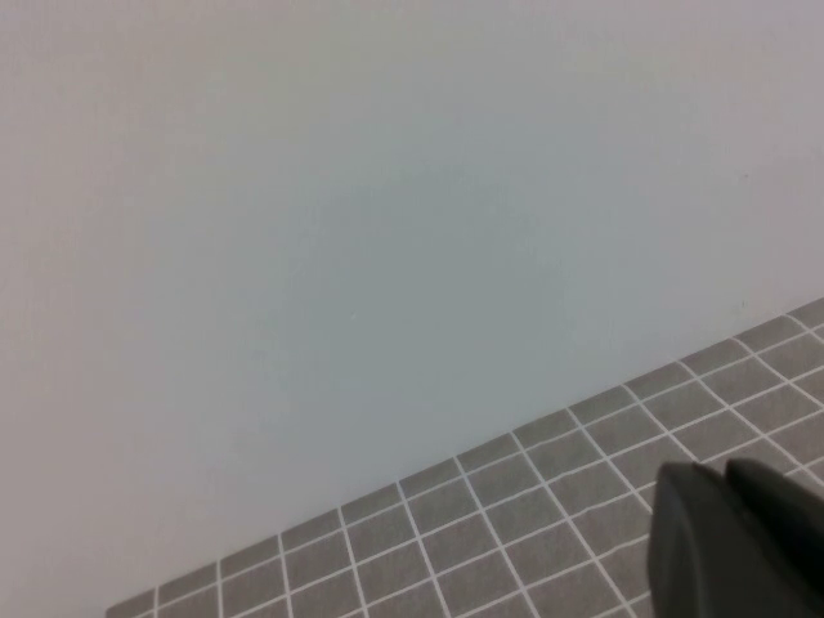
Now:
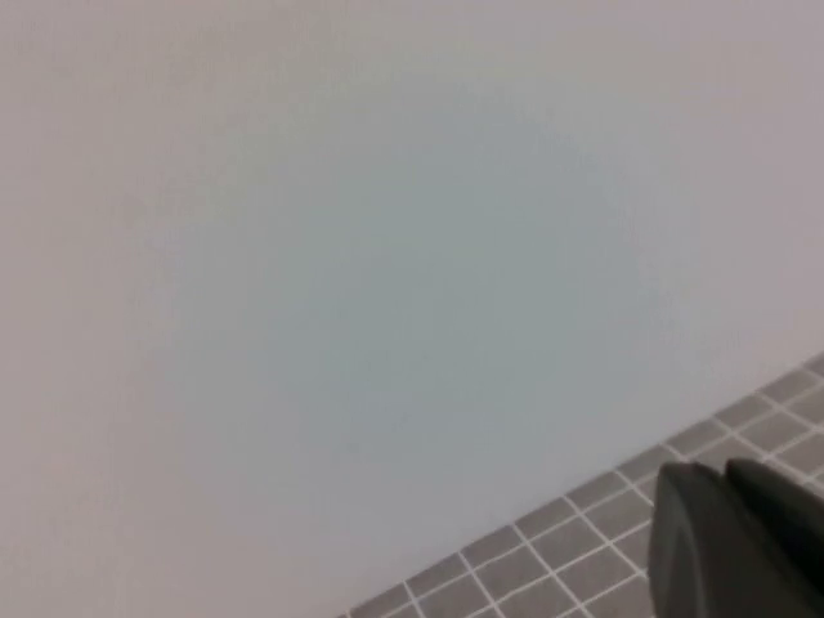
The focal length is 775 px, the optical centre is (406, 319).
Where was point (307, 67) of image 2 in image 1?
out of view
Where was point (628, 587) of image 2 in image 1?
[622, 505]
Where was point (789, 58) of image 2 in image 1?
out of view
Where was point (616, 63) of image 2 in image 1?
out of view
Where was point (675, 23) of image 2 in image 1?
out of view
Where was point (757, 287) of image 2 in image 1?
out of view
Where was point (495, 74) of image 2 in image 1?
out of view
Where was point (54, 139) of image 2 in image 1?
out of view
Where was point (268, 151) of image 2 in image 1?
out of view
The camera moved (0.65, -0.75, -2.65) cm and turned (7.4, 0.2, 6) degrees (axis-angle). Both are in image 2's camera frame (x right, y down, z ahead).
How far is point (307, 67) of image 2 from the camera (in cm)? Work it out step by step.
Same point in image 1: out of view, so can't triangulate
Depth by eye ≈ 40.5 cm
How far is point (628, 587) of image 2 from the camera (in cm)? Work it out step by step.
Same point in image 1: (622, 505)
Lens distortion: small
Corrected for the turn = (622, 505) rotated by (-7.4, -0.2, -6) degrees = (652, 590)
Disparity in x = 652 - 628 = 24 px
Pixels from centre = 652 - 406 = 246 px
Depth = (focal length · move right - pixels from centre · move ahead) / disparity = (775 · 0.65 - 246 · (-2.65)) / 24 = (503.75 - (-651.9)) / 24 = 1155.65 / 24 = 48.2 cm
